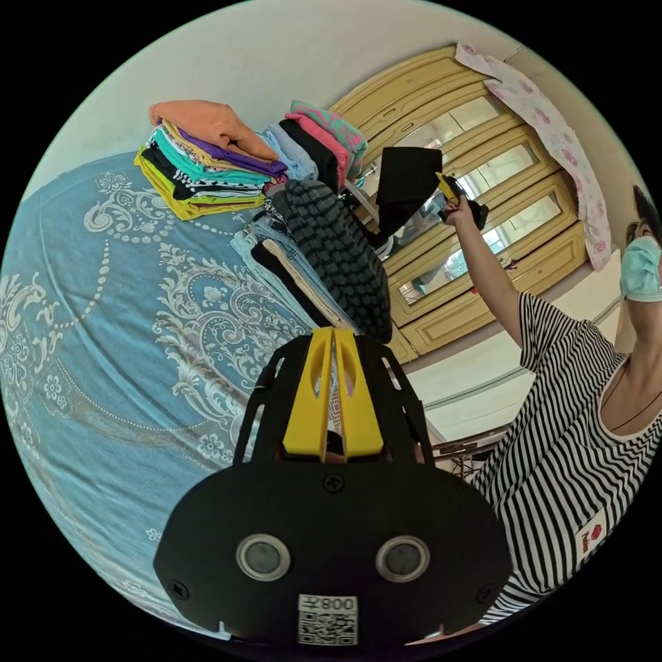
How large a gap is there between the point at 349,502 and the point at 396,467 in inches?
0.72

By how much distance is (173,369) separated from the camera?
286mm

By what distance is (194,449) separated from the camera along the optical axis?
0.25 m

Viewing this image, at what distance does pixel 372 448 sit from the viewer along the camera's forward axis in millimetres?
62

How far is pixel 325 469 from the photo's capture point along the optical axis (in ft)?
0.17

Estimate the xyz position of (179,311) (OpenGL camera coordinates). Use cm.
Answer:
(-32.6, 5.5, -33.6)

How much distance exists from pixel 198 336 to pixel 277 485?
0.41m

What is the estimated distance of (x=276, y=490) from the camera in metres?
0.04

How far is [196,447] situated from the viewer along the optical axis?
0.25m

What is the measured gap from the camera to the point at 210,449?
0.27m

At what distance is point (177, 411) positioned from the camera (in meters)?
0.26

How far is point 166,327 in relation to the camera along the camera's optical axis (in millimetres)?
302

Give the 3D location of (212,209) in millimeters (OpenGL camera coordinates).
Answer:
(-406, 431, -496)

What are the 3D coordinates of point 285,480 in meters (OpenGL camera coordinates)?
(-0.014, -0.042, -0.047)

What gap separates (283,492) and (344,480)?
18mm

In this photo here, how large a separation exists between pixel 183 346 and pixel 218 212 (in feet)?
1.67

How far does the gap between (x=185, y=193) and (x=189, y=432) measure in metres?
0.68
